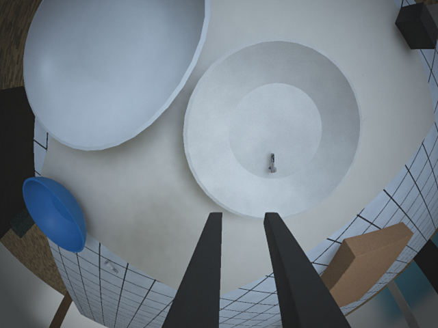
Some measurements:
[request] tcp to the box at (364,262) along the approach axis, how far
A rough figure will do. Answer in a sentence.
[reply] The gripper's remaining advance to be level with the box at (364,262) is 5 cm.
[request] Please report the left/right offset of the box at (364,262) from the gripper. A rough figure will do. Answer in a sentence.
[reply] In the left-right direction, the box at (364,262) is displaced from the claw by 21 cm right.
